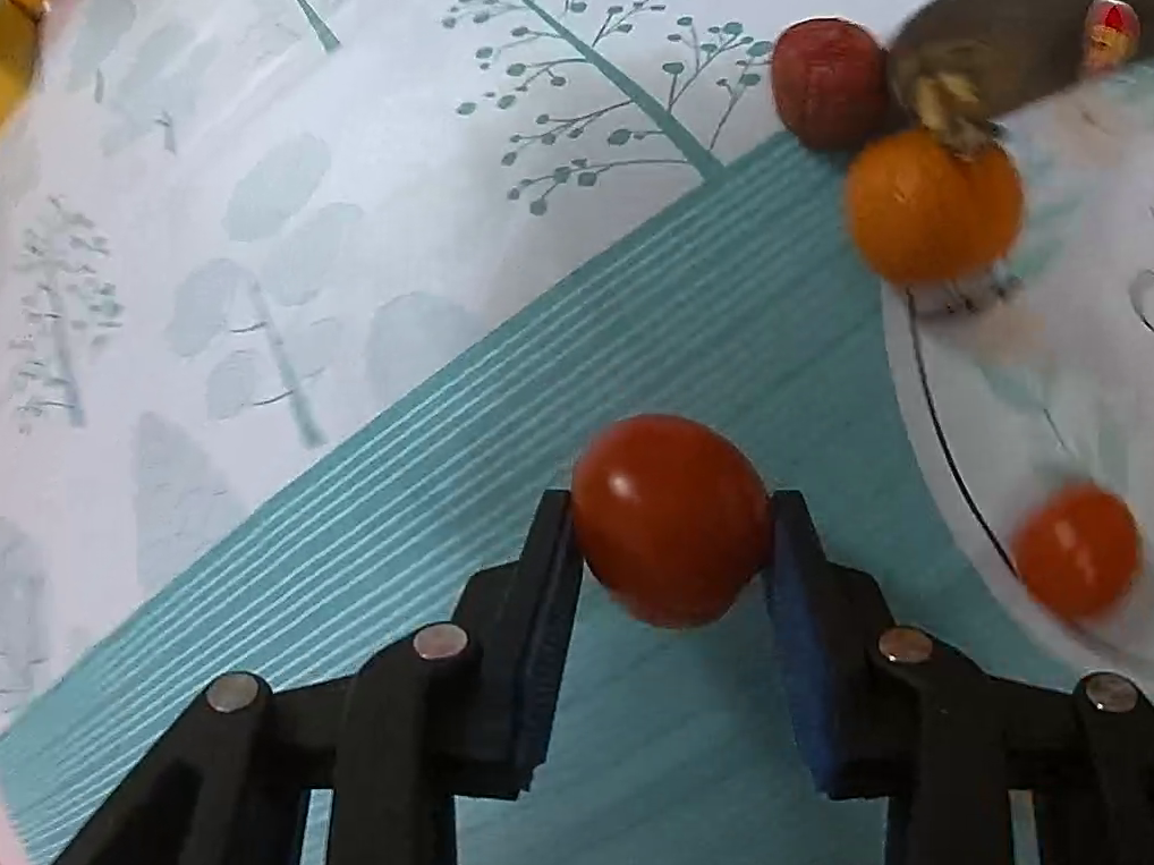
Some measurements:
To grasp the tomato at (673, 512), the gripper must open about 0.03 m.
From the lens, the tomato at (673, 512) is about 0.10 m away.
